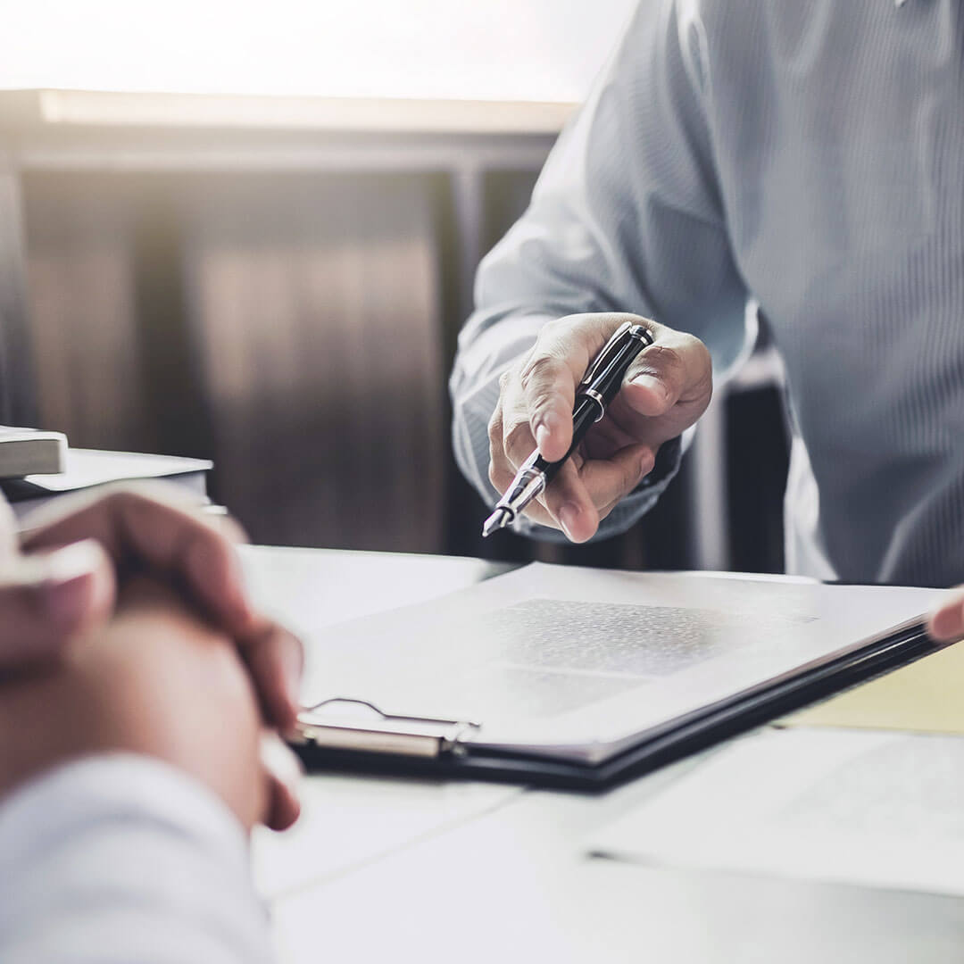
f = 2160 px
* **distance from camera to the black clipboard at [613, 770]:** 699 mm
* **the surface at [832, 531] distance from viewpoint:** 1273 mm
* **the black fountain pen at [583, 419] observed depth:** 983 mm
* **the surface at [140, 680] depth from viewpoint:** 560 mm
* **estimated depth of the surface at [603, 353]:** 1009 mm
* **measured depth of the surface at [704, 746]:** 727 mm
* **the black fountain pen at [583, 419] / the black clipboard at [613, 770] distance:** 311 mm
